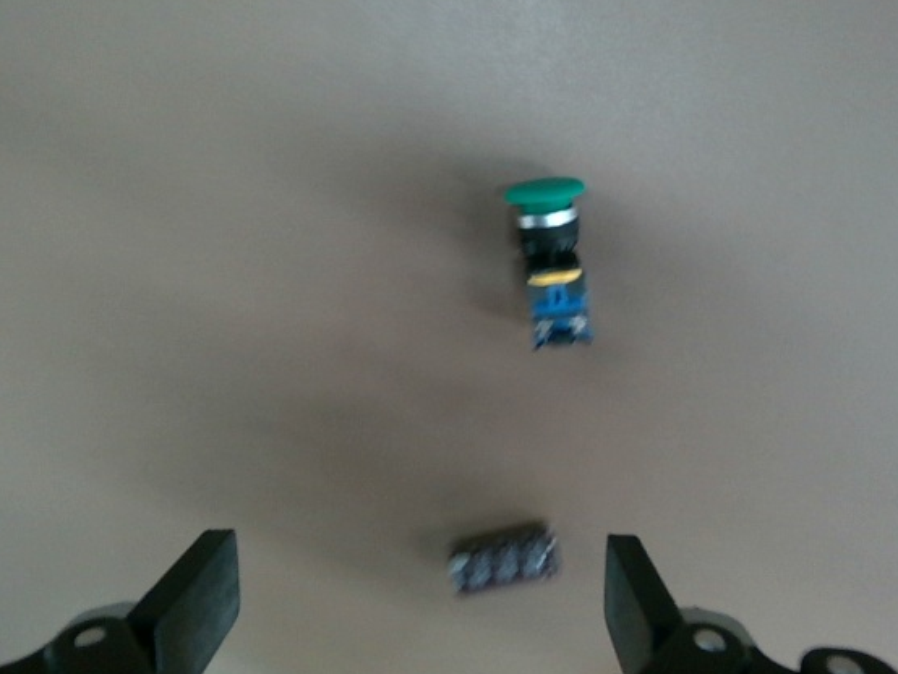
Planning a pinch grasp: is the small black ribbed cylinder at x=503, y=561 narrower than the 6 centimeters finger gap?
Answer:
Yes.
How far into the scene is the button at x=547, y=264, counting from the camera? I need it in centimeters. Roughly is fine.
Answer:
30 centimeters.
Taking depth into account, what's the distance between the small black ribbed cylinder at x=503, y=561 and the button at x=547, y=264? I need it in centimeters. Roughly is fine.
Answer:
18 centimeters.
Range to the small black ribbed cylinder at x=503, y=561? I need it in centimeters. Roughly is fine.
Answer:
37 centimeters.
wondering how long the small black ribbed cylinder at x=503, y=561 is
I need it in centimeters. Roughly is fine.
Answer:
6 centimeters.
